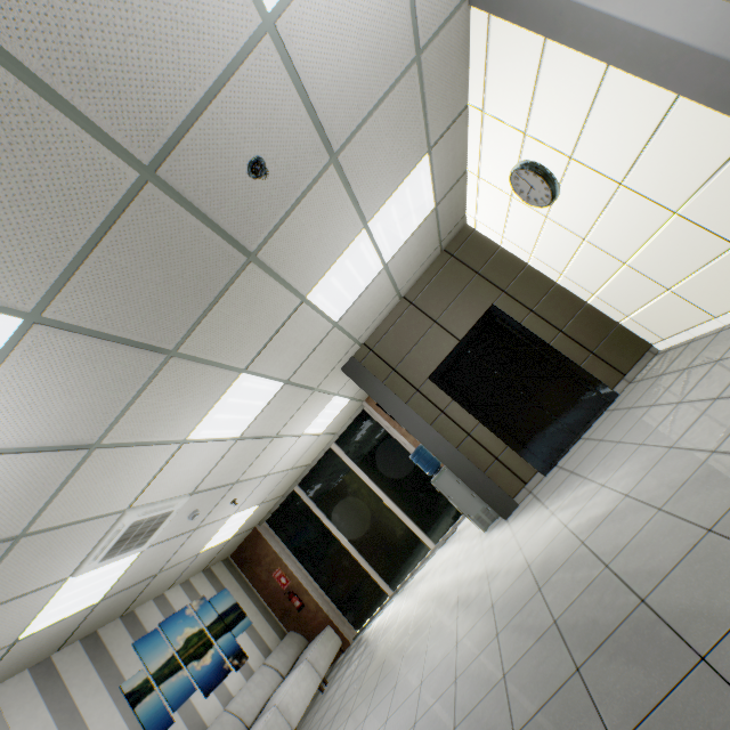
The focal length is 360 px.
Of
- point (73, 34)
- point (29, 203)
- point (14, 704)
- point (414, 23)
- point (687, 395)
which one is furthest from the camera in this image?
point (14, 704)

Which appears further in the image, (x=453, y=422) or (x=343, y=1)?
(x=453, y=422)

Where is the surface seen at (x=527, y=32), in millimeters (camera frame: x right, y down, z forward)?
(1207, -2469, 2711)

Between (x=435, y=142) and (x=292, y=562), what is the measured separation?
8.76 m

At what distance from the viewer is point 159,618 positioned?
6.46 m

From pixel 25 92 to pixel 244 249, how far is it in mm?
1441

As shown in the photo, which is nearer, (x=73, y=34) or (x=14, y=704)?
(x=73, y=34)

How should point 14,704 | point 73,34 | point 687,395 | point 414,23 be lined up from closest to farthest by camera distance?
1. point 73,34
2. point 414,23
3. point 687,395
4. point 14,704

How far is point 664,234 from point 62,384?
4.98 meters

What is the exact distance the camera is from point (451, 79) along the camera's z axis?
10.7ft

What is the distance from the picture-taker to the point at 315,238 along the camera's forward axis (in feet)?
10.9

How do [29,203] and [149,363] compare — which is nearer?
[29,203]

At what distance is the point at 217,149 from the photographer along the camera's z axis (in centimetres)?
212

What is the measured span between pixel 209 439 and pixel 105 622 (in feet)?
13.3

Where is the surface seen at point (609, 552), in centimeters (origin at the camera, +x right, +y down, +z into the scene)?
(166, 127, 247)

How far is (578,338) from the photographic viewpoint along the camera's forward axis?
5219 millimetres

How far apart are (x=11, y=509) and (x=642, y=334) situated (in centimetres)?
695

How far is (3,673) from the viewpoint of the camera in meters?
4.36

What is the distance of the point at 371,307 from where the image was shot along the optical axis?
5293 millimetres

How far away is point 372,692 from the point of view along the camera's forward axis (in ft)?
14.3

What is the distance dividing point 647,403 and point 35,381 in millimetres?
5306

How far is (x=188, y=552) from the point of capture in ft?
21.1

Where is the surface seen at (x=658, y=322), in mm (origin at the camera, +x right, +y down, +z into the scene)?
(3590, -523, 4461)
